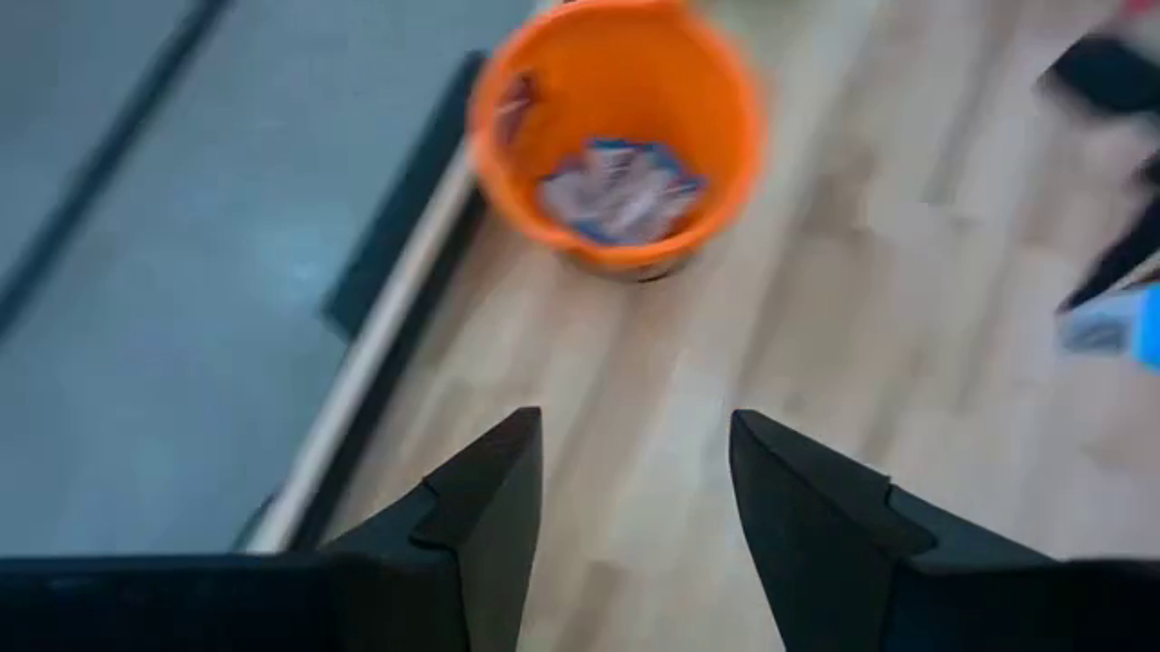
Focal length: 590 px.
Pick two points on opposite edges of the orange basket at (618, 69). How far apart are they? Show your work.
Actual size ≈ 16.9 cm
Edge pixels: (472, 134), (763, 134)
Size in the image = 763 - 472 = 291 px
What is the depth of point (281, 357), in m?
1.280
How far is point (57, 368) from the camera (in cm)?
127.5
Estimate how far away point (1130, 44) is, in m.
0.246
